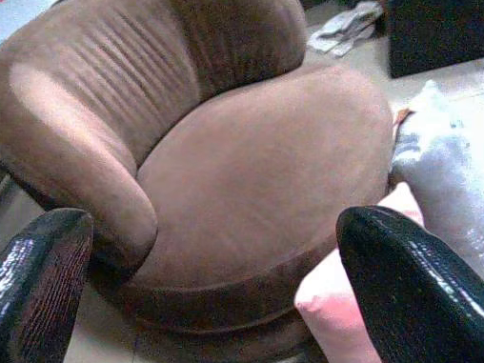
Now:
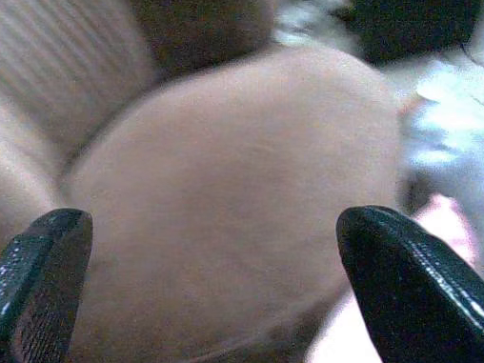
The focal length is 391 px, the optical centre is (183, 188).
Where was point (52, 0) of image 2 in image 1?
[131, 41]
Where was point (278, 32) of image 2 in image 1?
[306, 55]
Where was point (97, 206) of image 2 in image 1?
[162, 189]
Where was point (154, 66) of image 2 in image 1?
[205, 85]
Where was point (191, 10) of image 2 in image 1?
[234, 41]
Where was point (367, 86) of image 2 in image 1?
[366, 101]
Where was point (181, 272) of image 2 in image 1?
[219, 229]
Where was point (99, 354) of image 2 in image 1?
[165, 282]
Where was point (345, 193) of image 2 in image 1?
[336, 181]
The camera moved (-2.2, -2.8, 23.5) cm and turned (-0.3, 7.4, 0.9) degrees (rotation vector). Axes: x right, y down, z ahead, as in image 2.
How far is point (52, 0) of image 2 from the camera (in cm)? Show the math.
In image 1: (131, 41)
Lens distortion: small
With the camera's turn undone = (131, 41) rotated by (0.3, -7.4, -0.9) degrees = (76, 36)
Parallax in y = 36 - 0 = 36 px
Pixels from centre = 36 - 188 = -152 px
Depth = (focal length · move down - pixels from centre · move ahead) / parallax = (391 · (-2.8) - (-152) · 23.5) / 36 = (-1094.8 - (-3572)) / 36 = 2477.2 / 36 = 68.8 cm
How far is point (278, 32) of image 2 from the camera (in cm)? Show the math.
In image 1: (306, 55)
Lens distortion: small
With the camera's turn undone = (306, 55) rotated by (0.3, -7.4, -0.9) degrees = (251, 55)
Parallax in x = 251 - 278 = -27 px
Pixels from centre = 251 - 183 = 68 px
Depth = (focal length · move right - pixels from centre · move ahead) / parallax = (391 · (-2.2) - 68 · 23.5) / (-27) = (-860.2 - 1598) / (-27) = -2458.2 / (-27) = 91.0 cm
